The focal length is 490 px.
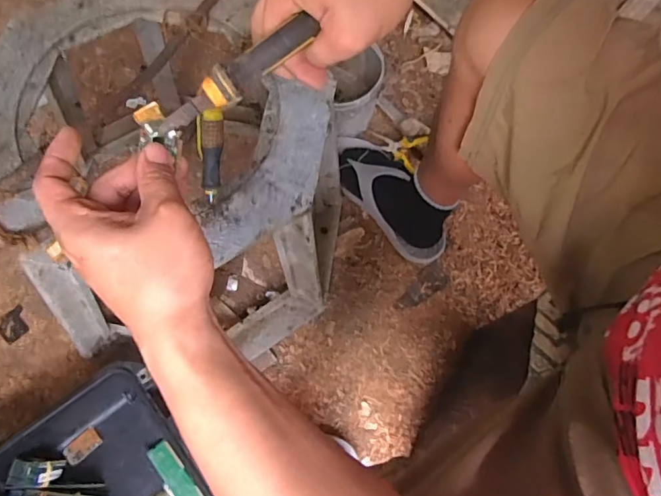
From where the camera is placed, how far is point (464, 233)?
0.902 m

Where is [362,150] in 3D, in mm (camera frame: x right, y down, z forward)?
(57, -178, 902)

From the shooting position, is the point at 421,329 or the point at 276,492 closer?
the point at 276,492

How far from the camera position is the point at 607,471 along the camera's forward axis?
0.356 meters

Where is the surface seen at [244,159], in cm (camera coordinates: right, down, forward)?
(-15.7, -16.1, 87.2)

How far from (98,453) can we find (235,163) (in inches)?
20.28

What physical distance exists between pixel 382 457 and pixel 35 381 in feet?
1.802

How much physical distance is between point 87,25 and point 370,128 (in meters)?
0.533

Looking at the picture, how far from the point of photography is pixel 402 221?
85.1 cm

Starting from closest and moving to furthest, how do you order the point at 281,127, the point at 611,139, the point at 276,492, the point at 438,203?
the point at 276,492, the point at 611,139, the point at 281,127, the point at 438,203

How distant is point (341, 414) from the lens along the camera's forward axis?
802 millimetres

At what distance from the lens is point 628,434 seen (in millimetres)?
351

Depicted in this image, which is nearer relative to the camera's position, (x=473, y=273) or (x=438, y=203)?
(x=438, y=203)

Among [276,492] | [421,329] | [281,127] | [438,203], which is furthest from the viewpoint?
[421,329]

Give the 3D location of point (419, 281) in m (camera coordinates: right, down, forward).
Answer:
(0.151, 0.056, 0.875)

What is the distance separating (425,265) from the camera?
876mm

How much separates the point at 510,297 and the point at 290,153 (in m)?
0.536

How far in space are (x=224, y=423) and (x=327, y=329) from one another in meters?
0.604

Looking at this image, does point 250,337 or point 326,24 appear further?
point 250,337

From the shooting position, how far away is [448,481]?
34.8 centimetres

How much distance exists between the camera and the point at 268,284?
829 millimetres

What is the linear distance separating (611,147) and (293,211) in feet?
0.914

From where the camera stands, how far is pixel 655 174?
0.421 metres
